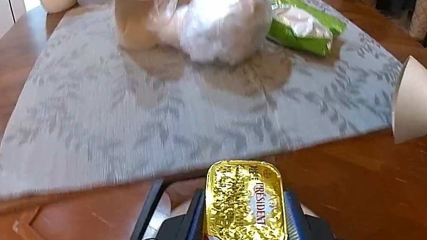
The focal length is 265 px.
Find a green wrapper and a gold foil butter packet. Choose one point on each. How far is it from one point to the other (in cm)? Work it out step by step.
Green wrapper: pixel (304, 25), depth ≈ 23.8 cm
Gold foil butter packet: pixel (243, 206), depth ≈ 10.3 cm
Offset in the image plane ≈ 14.9 cm
Depth offset = 23.8 − 10.3 = 13.5 cm
Distance = √(offset in the image plane² + depth offset²) = √(14.9² + 13.5²) = 20.1 cm
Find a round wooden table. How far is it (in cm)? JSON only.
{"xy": [366, 177], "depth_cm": 16.3}
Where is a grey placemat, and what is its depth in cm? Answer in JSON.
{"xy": [144, 117], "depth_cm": 17.2}
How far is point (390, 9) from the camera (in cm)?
104.1
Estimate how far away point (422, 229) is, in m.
0.138
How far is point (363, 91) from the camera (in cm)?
22.6
